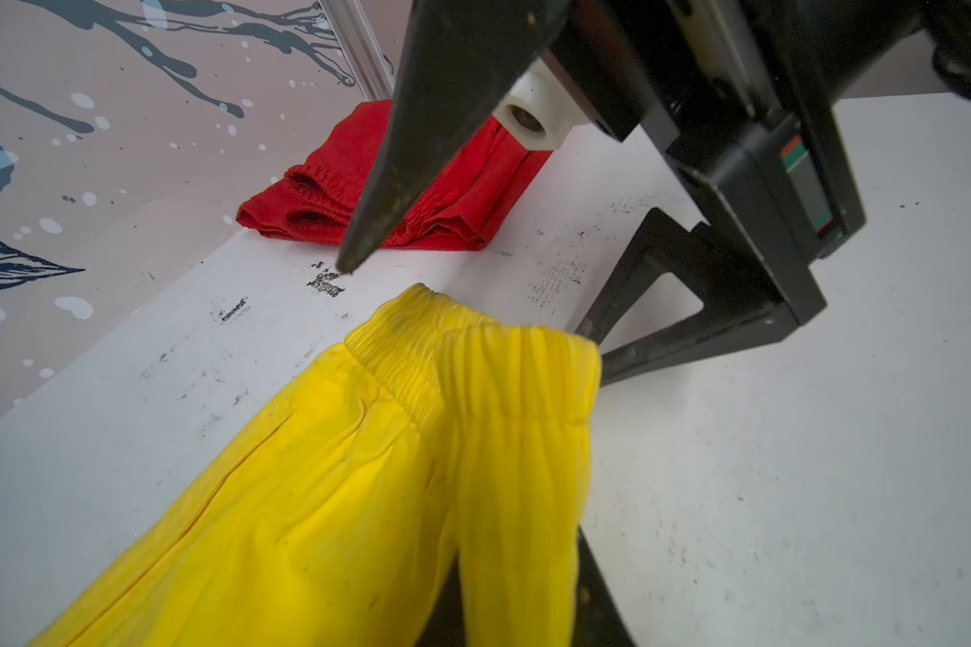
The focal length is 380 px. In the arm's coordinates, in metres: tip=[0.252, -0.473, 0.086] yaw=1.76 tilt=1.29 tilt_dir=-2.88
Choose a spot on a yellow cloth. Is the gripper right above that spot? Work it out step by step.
Yellow cloth: pixel (381, 472)
Spot straight below the gripper: (568, 593)
Error right in the picture ≈ -0.077 m
Error up in the picture ≈ 0.042 m
Picture right, in the arm's axes = (cos(yaw), sin(yaw)) = (cos(1.76), sin(1.76)) = (-0.188, 0.982)
Picture up, in the arm's axes = (-sin(yaw), cos(yaw)) = (-0.982, -0.188)
Move = error right × picture right + error up × picture up = -0.077 × (-0.188, 0.982) + 0.042 × (-0.982, -0.188) = (-0.027, -0.084) m
Target = tip + move = (0.252, -0.473) + (-0.027, -0.084) = (0.225, -0.557) m
Distance to move = √((-0.027)² + (-0.084)²) = 0.088 m
Lined up (within 0.02 m)? 0.088 ≥ 0.02, so no
